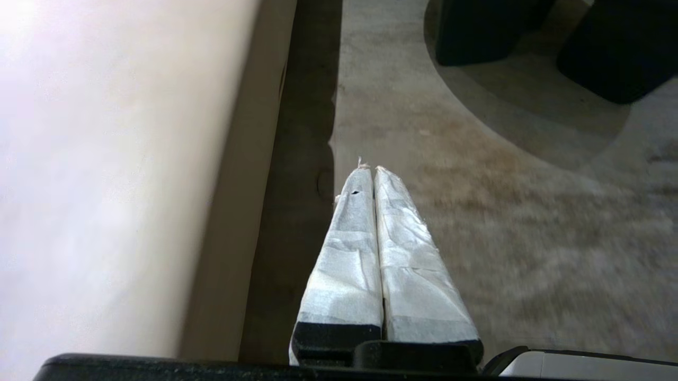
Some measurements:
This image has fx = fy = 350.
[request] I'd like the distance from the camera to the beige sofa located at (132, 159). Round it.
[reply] 32 cm
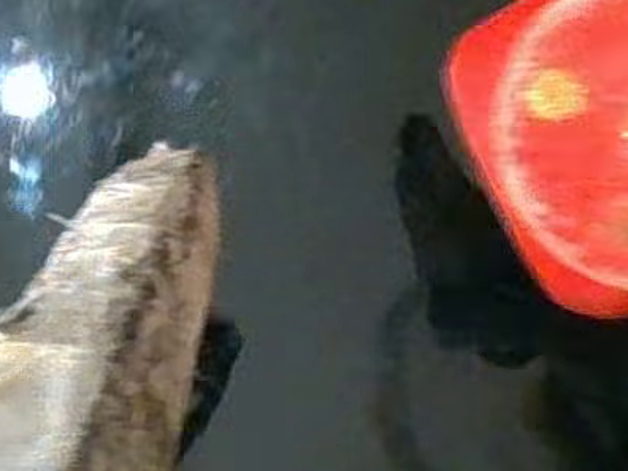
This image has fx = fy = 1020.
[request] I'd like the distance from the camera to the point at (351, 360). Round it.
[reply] 21 cm
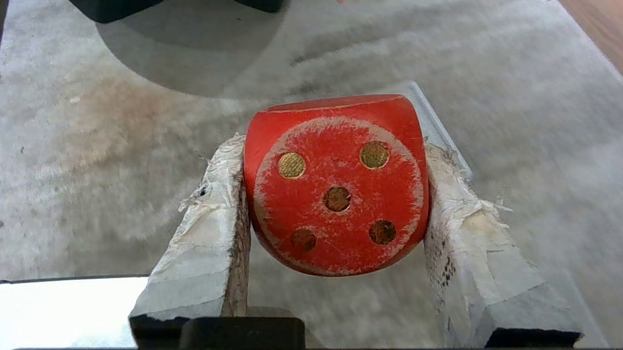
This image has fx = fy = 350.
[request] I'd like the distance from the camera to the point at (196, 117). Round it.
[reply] 84 cm
